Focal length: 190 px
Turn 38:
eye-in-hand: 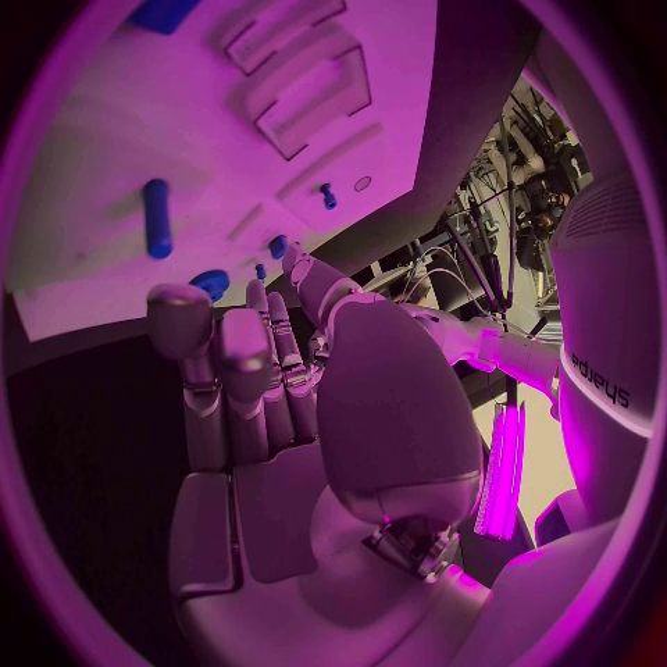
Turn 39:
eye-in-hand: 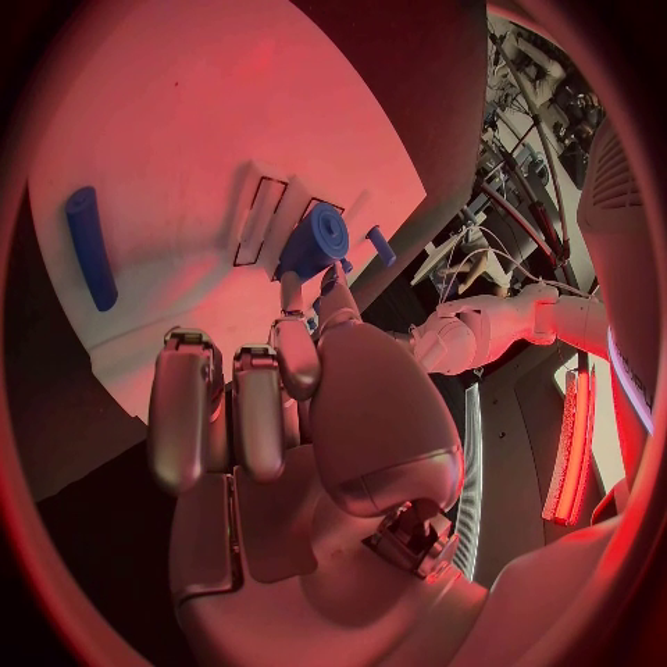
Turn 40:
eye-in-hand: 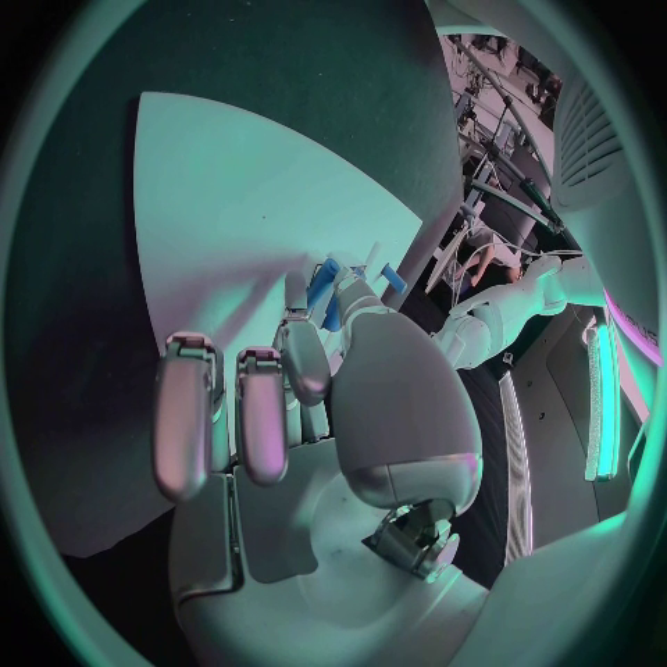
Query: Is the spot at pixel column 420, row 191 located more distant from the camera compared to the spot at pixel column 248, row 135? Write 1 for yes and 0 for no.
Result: 1
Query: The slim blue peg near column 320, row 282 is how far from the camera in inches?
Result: approx. 5.7 in
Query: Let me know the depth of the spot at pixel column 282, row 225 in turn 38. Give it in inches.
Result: approx. 8.0 in
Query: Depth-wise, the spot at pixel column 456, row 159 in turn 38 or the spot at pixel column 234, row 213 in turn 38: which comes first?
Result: the spot at pixel column 234, row 213 in turn 38
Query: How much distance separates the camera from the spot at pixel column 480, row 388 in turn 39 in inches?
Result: approx. 101.8 in
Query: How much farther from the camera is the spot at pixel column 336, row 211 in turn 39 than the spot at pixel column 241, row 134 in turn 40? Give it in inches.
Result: 2.2 in
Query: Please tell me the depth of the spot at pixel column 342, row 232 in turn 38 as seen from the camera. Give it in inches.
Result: approx. 12.5 in
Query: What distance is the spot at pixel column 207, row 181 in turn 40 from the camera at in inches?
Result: approx. 2.5 in
